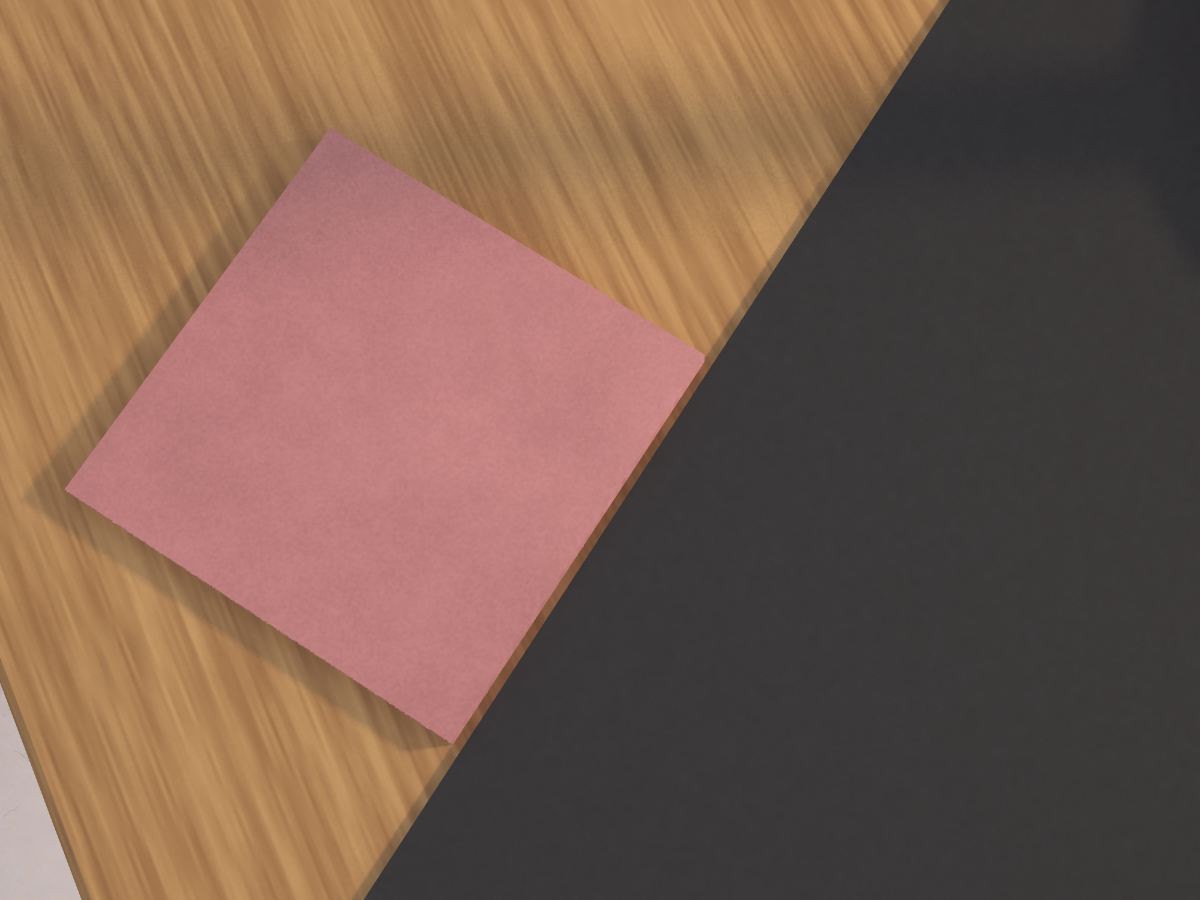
Q: Tell me how far into the scene the tile located at x=388, y=432 sits, measured from the camera. Roughly is fine.
A: about 13 inches
Q: what's the real distance the point at x=471, y=576 to the point at x=269, y=409
Roughly is fine.
A: about 2 inches
Q: please estimate depth for the point at x=991, y=773
Roughly is fine.
A: about 12 inches
Q: Find the distance between the point at x=398, y=371 and the camera. Roughly is fine.
A: about 13 inches
Q: Give the depth of the point at x=471, y=576 relative to the camera. Roughly is fine.
A: about 12 inches
Q: Depth to the point at x=565, y=382, please. Roughly is fine.
A: about 13 inches
Q: Does the gap between the lens and the point at x=676, y=227 exceed 7 inches? Return a boolean.
A: true
